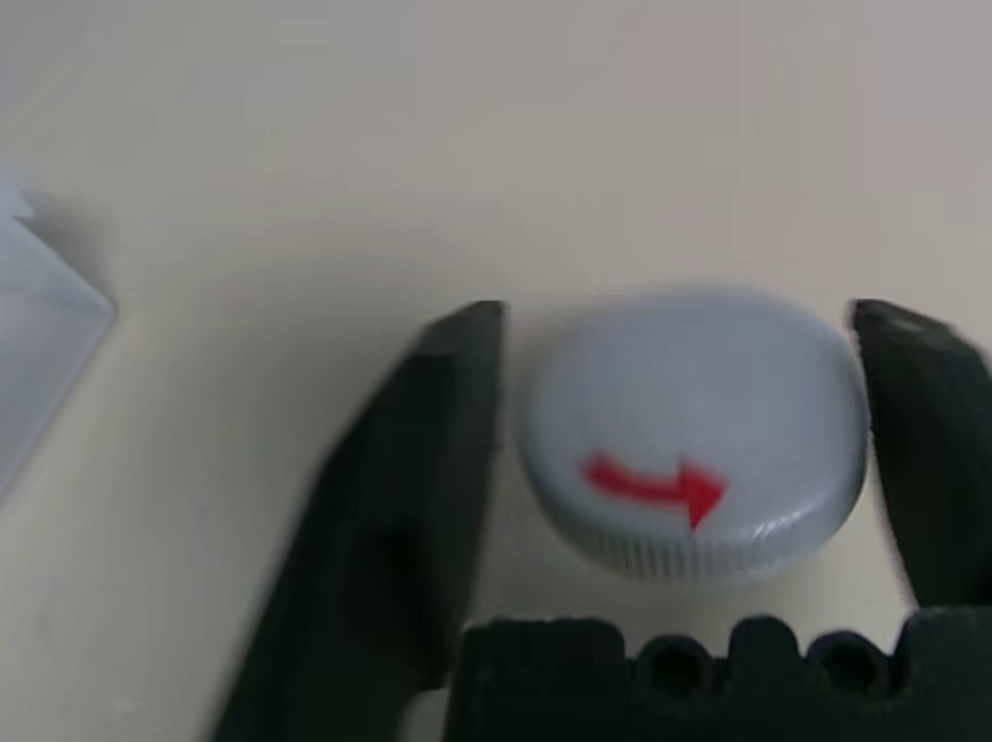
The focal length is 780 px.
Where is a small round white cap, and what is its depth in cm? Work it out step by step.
Position in the image: (695, 432)
Edge pixels: (515, 434), (868, 434)
Size in pixels = 868 - 515 = 353 px
Real size ≈ 4.8 cm
Distance = focal length × real size / size in pixels = 780 × 4.8 / 353 = 10.6 cm
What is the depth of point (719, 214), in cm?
19.6
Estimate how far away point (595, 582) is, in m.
0.147
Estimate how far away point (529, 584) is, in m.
0.153
